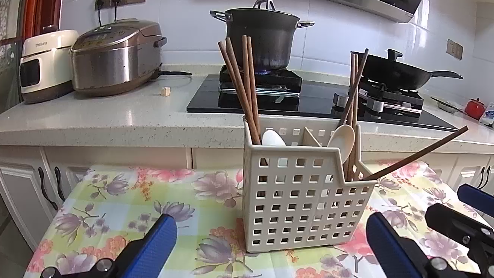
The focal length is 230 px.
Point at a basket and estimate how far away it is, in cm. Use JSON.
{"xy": [300, 201], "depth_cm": 23.6}
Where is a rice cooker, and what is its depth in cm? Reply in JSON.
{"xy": [114, 57], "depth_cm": 45.4}
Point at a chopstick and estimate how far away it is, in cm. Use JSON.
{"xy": [451, 137], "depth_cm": 17.6}
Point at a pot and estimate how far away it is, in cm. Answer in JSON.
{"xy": [271, 28], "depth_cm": 52.3}
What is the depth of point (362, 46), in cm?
93.6
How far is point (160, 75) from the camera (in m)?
0.731
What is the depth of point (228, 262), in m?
0.250
